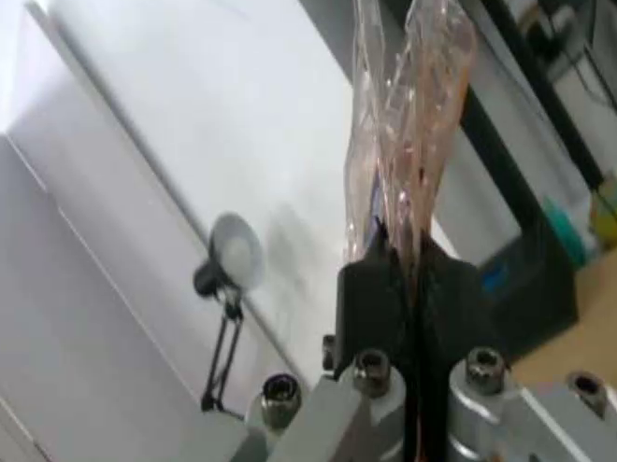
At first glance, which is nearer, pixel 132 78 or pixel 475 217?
pixel 475 217

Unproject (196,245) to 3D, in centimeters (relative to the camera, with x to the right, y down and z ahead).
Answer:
(-26.9, 2.9, 115.5)

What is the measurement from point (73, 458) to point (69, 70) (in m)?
0.673

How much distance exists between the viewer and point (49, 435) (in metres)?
1.083

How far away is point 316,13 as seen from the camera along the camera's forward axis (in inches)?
32.93

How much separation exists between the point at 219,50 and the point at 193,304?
1.695 feet

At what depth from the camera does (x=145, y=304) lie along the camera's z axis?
1.334 meters

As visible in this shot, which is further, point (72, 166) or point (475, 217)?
point (72, 166)

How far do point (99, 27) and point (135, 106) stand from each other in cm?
14.4

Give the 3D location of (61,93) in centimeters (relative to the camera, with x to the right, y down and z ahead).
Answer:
(-58.6, -24.5, 117.1)

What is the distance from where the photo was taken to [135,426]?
4.016ft

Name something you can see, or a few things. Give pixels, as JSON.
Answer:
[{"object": "tray", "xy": [413, 60]}]

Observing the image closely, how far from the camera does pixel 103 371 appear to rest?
122.6 centimetres

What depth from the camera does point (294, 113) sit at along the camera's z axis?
0.904 m

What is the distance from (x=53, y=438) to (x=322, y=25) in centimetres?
90.9

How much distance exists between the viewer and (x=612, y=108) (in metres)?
1.613

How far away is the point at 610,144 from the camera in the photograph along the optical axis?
1.611 meters
